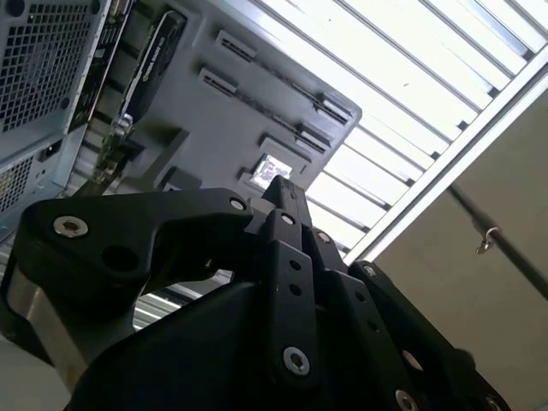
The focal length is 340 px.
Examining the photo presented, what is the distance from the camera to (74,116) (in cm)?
30.4

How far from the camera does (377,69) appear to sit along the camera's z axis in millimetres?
328

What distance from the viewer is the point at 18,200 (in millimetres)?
328

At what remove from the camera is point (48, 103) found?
10.09 inches

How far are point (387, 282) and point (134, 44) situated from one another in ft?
1.058

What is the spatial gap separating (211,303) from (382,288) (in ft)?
0.183

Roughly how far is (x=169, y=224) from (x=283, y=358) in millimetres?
44

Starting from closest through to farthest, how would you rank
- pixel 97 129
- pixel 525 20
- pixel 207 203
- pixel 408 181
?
1. pixel 207 203
2. pixel 525 20
3. pixel 97 129
4. pixel 408 181

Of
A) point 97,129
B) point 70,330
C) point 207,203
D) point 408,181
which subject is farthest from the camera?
point 408,181

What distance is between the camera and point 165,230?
85 millimetres

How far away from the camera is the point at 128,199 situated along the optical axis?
8.7 cm

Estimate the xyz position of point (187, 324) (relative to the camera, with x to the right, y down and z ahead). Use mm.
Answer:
(-17, 24, 68)

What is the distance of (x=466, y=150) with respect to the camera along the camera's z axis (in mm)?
367

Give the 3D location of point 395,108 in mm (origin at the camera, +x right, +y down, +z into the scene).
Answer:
(125, -100, 347)

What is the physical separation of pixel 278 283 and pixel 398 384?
3.2cm

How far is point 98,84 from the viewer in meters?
0.319

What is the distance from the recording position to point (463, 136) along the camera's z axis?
35.9 centimetres

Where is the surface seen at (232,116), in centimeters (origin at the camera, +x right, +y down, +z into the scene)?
(-4.2, -9.1, 34.5)

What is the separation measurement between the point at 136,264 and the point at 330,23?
30.8 cm

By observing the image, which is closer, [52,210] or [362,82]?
[52,210]

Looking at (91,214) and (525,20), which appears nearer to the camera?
(91,214)

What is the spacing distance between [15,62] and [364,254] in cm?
39.6
